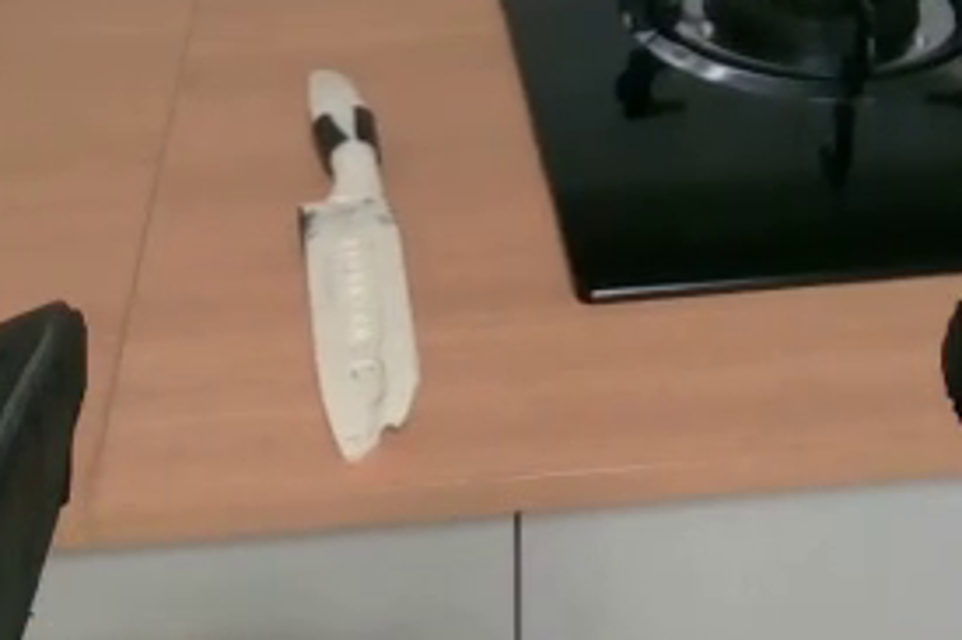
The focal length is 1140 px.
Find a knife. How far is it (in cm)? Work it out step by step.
Position in the image: (355, 253)
Edge pixels: (310, 269), (400, 256)
Size in pixels = √((400 − 310)² + (269 − 256)²) = 91 px
Actual size ≈ 3.8 cm
Depth = focal length × actual size / size in pixels = 1140 × 3.8 / 91 = 47.6 cm
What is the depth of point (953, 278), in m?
0.47
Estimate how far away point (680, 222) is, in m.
0.50
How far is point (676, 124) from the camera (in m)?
0.56
